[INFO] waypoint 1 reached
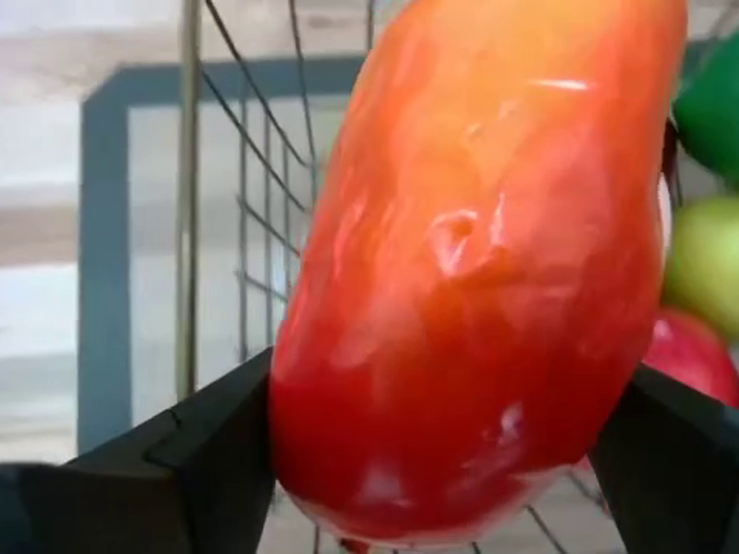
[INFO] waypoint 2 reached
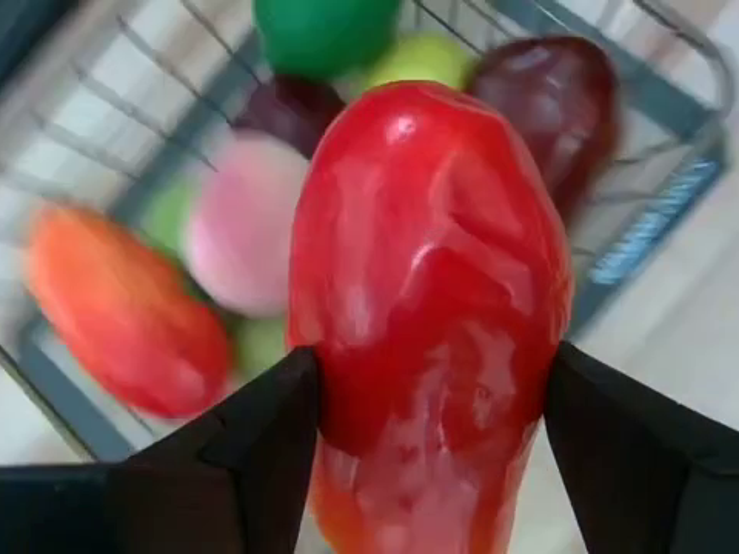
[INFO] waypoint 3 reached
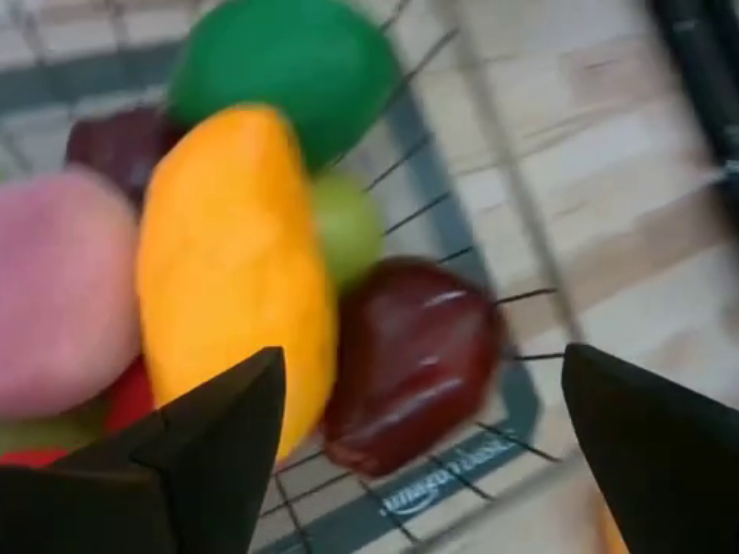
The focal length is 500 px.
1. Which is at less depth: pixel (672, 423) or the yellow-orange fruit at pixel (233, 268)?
pixel (672, 423)
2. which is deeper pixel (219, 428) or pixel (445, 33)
pixel (445, 33)
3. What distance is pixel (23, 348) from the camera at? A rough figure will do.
about 0.14m
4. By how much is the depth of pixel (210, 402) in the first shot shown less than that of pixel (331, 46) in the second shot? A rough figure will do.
0.16m
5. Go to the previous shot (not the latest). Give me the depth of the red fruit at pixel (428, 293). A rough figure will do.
about 0.08m
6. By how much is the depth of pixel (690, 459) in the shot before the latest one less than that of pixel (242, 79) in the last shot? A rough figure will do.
0.12m
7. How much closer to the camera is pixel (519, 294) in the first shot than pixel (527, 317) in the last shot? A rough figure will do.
0.25m
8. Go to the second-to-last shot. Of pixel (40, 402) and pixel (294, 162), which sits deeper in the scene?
pixel (40, 402)
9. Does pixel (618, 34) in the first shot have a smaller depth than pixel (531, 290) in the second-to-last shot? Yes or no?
yes
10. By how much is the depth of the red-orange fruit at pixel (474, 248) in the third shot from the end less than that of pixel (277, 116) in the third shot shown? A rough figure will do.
0.11m
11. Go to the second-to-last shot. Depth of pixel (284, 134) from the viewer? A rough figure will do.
about 0.27m
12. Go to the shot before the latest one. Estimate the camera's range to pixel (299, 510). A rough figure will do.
about 0.09m
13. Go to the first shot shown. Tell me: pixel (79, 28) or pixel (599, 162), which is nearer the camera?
pixel (599, 162)
